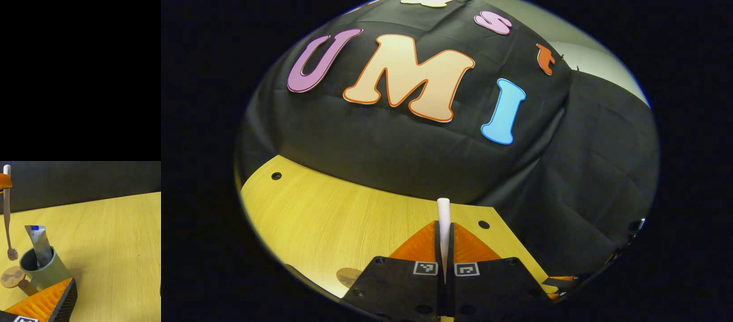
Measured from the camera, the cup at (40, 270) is 28.2 cm away.
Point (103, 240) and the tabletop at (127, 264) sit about 11.9 cm from each other.
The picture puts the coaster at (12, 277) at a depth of 43.1 cm.
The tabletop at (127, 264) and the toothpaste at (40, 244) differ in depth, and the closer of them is the toothpaste.
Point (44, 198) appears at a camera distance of 70.9 cm.
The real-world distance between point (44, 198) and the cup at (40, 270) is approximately 51.5 cm.
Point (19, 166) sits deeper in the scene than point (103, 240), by 15.4 cm.
